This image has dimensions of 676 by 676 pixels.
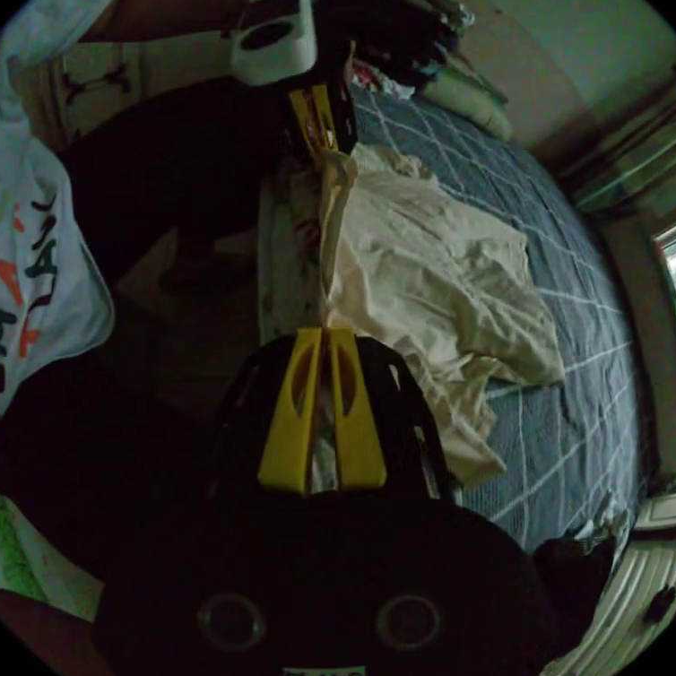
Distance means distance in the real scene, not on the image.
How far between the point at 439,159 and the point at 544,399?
58.6 centimetres

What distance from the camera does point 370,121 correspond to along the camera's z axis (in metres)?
0.420

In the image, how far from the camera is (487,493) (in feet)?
0.988

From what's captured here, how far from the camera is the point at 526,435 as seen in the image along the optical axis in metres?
0.365

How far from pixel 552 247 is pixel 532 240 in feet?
0.600

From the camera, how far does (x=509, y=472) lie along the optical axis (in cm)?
32.8

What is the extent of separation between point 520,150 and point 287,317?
65.53 inches

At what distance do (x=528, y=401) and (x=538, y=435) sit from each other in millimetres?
78

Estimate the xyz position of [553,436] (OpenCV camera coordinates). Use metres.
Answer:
(0.461, 0.212, 0.398)

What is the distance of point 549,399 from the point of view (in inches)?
16.38

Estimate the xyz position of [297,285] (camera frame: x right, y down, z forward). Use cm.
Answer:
(-4.8, -6.2, 29.2)

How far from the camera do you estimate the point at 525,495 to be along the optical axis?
330 millimetres

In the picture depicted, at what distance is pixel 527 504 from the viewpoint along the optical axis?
32.7cm

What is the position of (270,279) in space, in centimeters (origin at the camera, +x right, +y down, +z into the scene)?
(-8.6, -7.5, 30.9)

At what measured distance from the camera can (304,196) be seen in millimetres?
316

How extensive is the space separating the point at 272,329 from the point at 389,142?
0.452 metres

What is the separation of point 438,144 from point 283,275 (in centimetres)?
58.1

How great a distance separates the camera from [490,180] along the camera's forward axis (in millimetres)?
567
